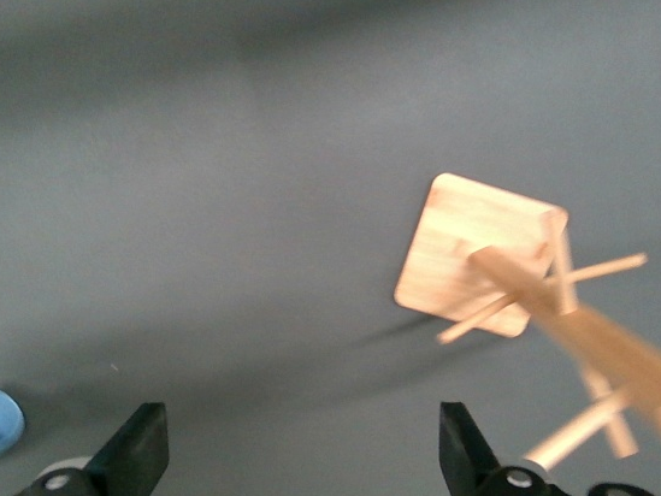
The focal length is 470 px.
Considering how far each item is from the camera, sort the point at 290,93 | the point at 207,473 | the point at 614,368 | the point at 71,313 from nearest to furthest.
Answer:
1. the point at 614,368
2. the point at 290,93
3. the point at 71,313
4. the point at 207,473

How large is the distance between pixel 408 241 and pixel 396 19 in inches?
9.45

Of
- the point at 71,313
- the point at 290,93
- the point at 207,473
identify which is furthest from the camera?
the point at 207,473

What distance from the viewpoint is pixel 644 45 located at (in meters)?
0.50

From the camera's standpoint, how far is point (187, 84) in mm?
511

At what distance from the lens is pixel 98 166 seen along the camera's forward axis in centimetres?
52.9

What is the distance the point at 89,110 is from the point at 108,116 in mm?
22

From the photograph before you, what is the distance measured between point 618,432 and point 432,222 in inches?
10.64

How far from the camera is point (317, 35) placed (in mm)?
499

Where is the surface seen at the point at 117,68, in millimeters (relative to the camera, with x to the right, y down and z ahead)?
(-234, -198, 508)

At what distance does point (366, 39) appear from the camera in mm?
500

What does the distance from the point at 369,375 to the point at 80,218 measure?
15.52 inches

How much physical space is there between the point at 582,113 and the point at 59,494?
56.8 centimetres

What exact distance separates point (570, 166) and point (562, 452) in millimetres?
379

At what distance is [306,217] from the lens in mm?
538

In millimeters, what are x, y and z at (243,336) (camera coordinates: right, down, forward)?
(-106, 108, 569)

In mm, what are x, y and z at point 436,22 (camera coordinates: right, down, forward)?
(112, -239, 495)

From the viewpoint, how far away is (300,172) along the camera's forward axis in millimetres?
528

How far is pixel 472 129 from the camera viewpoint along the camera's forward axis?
1.696 feet

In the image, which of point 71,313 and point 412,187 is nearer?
point 412,187

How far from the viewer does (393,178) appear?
528 millimetres

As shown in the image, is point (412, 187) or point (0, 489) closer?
point (412, 187)
